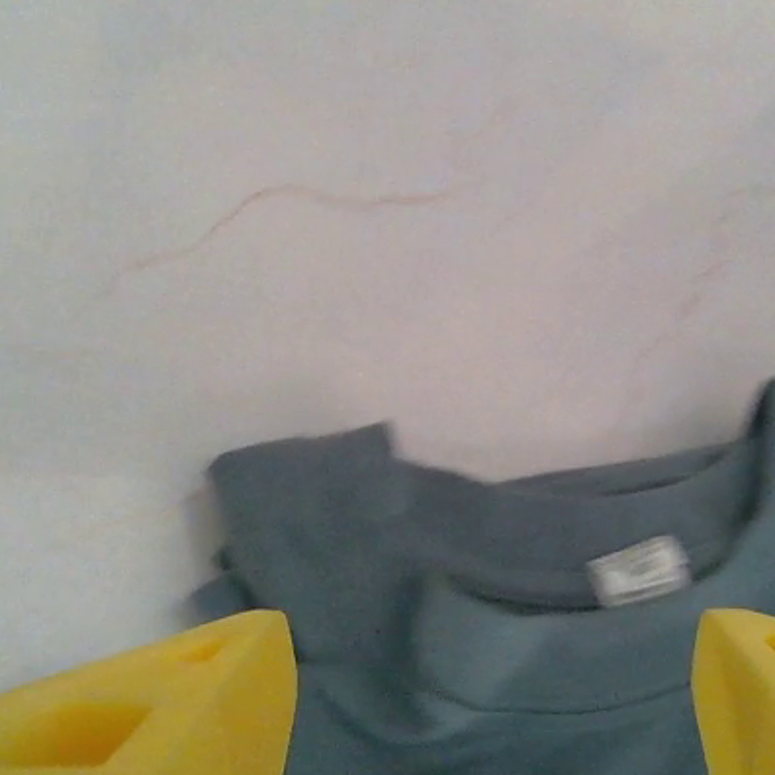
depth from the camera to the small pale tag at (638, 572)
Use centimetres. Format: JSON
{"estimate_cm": 22}

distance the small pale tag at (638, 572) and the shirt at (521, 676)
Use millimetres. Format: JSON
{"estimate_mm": 50}

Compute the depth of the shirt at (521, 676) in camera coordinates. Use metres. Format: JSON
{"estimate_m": 0.20}

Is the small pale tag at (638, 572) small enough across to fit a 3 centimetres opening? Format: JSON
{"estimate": true}

